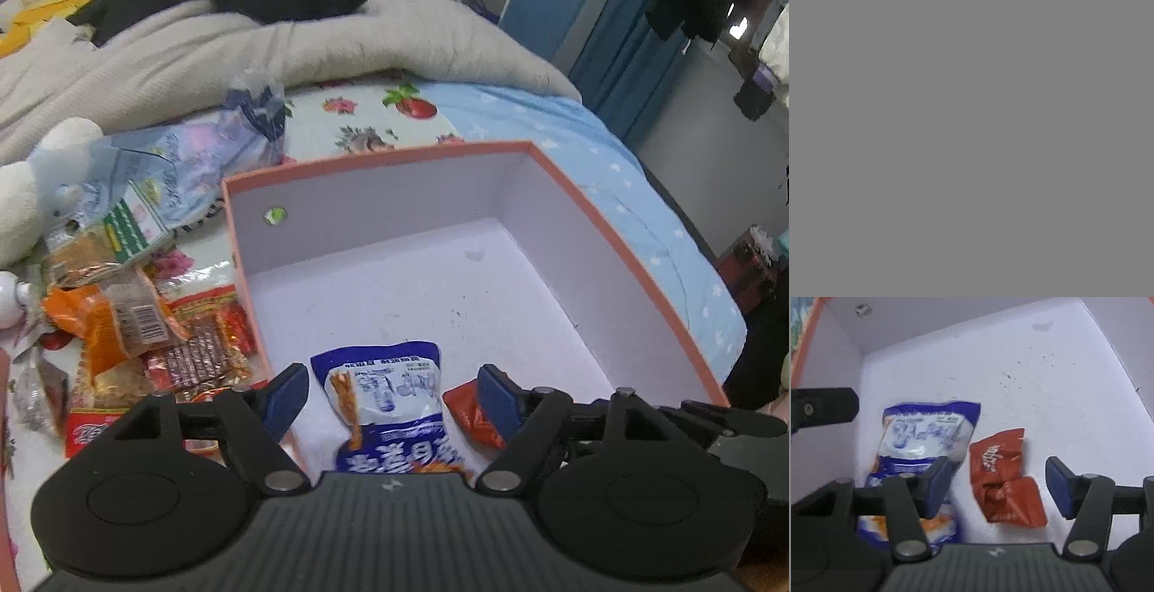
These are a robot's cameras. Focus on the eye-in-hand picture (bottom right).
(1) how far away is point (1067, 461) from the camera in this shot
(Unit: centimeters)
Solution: approx. 25cm
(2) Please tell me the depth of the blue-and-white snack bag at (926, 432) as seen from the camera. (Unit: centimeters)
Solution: approx. 27cm
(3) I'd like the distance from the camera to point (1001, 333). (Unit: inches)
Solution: approx. 13in
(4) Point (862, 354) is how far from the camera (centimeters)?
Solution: approx. 37cm
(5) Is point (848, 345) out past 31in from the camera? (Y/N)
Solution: N
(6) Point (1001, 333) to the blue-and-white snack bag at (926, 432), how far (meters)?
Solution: approx. 0.15m
